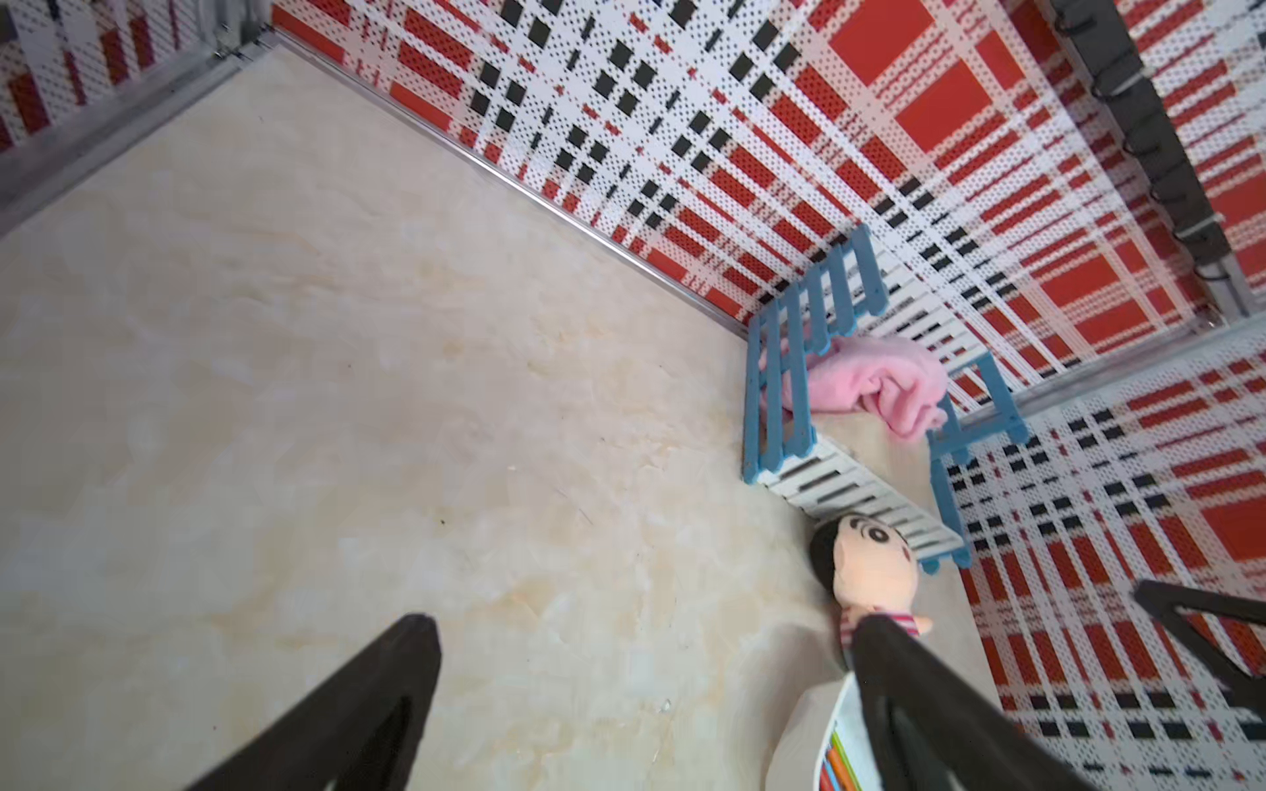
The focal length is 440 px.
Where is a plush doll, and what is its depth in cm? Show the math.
Pixel: (864, 561)
Opposite edges: (831, 591), (916, 563)
Apparent size = sqrt((916 - 831)^2 + (591 - 563)^2) = 89 px
Real size: about 9.4 cm
Distance = focal length * real size / apparent size = 440 * 9.4 / 89 = 46.5 cm
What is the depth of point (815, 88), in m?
0.480
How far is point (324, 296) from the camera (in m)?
0.348
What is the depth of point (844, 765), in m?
0.427
